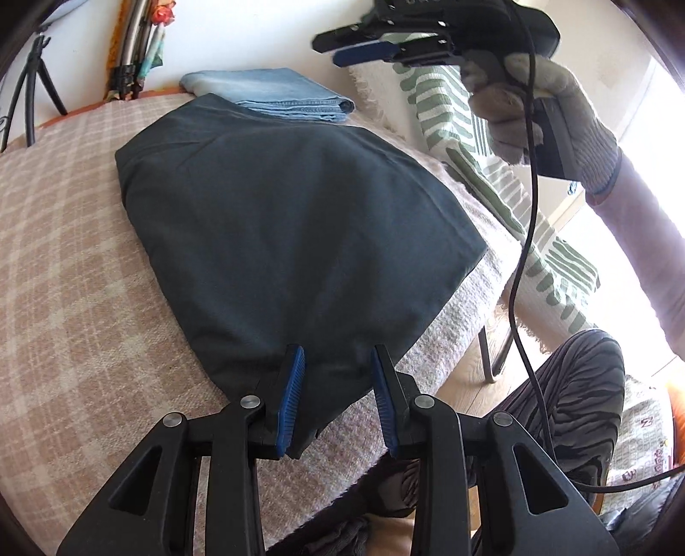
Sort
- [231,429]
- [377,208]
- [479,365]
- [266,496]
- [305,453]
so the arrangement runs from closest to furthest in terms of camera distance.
[231,429]
[266,496]
[305,453]
[377,208]
[479,365]

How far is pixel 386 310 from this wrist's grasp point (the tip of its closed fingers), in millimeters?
34

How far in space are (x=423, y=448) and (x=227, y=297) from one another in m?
0.110

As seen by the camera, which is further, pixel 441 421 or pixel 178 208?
pixel 178 208

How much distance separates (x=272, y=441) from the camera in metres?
0.063

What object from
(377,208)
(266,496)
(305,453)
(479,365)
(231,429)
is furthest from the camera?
(479,365)

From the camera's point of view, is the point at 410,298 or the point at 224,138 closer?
the point at 410,298

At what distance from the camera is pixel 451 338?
0.187 meters

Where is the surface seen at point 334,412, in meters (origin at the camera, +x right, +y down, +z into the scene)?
(-0.002, 0.059, 0.111)

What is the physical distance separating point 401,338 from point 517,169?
1.317 metres

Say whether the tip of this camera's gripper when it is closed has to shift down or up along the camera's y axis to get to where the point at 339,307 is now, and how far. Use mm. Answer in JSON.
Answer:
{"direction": "up", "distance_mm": 23}

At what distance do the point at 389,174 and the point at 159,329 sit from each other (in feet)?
0.659

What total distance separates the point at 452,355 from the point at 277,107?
1.226 feet

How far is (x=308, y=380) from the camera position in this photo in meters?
0.117

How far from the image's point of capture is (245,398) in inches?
3.02

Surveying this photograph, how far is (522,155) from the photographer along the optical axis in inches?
5.48

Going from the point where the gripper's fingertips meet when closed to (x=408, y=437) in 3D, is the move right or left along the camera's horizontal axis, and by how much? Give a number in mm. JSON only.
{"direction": "right", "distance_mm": 20}

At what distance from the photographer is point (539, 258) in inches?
17.12

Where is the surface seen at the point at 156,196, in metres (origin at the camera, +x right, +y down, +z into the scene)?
(-0.123, -0.059, 0.139)

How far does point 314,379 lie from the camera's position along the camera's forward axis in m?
0.118

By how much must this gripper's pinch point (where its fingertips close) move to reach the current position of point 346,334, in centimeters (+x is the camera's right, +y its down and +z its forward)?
(0.4, -0.9, 0.1)

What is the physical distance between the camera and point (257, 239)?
0.149 m

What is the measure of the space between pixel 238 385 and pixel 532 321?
0.568 meters

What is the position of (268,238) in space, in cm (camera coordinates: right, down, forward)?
(-4.2, -2.7, 15.1)

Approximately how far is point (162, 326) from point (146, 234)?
0.204ft

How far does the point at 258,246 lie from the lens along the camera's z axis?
147 millimetres

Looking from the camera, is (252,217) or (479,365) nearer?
(252,217)
